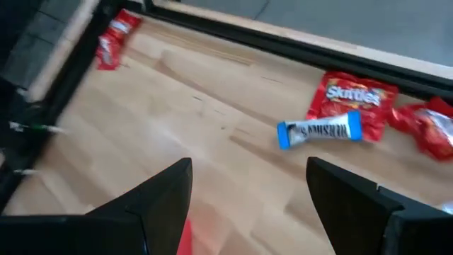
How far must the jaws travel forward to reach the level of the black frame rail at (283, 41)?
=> 24.4 centimeters
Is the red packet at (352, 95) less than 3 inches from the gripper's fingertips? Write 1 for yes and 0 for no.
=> 0
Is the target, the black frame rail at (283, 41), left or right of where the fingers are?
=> right
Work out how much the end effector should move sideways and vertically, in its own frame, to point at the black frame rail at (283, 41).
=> right 6.2 centimeters / up 5.6 centimeters
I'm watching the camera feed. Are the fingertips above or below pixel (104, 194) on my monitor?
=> above
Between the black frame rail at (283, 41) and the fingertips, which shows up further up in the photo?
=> the black frame rail at (283, 41)
